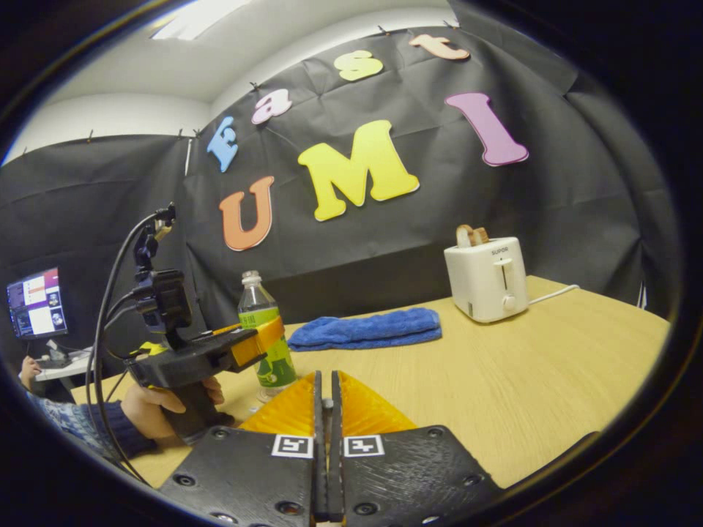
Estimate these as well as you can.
Which object, point (504,162) or point (486,412), has more distance to the camera?
point (504,162)
Depth of point (481,192) from the viewer in cm? Just the number.
55.3
between point (280,377) and point (340,232) which is further from camera
point (340,232)
Depth of point (433,311) from the viewer in cm? Just the number.
52.2
